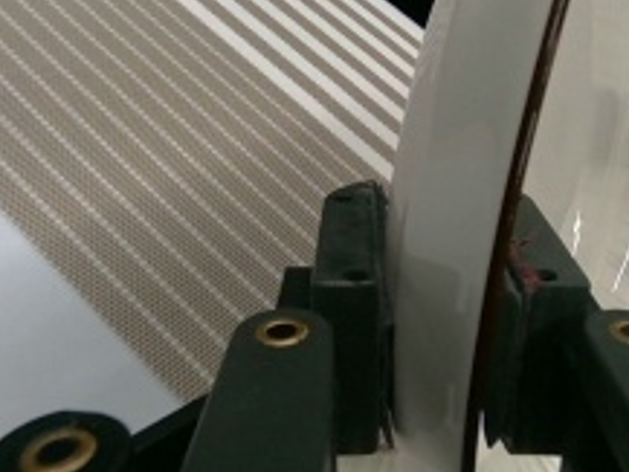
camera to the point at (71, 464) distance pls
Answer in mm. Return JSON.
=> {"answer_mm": 60}
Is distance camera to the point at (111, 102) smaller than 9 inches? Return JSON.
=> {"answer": false}
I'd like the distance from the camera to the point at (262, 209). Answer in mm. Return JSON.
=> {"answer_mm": 273}
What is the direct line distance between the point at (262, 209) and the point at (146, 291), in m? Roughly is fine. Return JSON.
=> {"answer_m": 0.06}
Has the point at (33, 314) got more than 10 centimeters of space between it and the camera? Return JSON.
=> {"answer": true}
